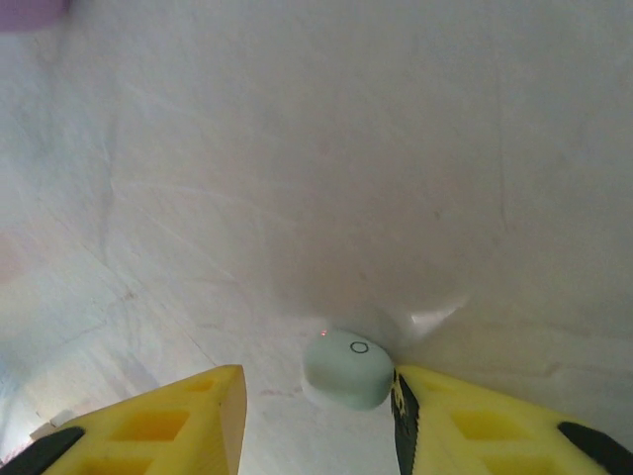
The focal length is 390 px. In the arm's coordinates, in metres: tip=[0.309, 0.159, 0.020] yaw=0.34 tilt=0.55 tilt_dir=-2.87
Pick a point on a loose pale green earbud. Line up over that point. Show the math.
Loose pale green earbud: pixel (348, 369)
Going straight down, the gripper lands at: (318, 385)
Error right in the picture ≈ 0.008 m
Error up in the picture ≈ 0.008 m
Picture right, in the arm's axes = (cos(yaw), sin(yaw)) = (cos(0.34), sin(0.34)) = (0.943, 0.333)
Picture up, in the arm's axes = (-sin(yaw), cos(yaw)) = (-0.333, 0.943)
Move = error right × picture right + error up × picture up = 0.008 × (0.943, 0.333) + 0.008 × (-0.333, 0.943) = (0.005, 0.010) m
New position = tip + move = (0.309, 0.159) + (0.005, 0.010) = (0.314, 0.169) m
Distance to move = √(0.005² + 0.010²) = 0.011 m
Already lined up (within 0.02 m)? 0.011 < 0.02, so yes
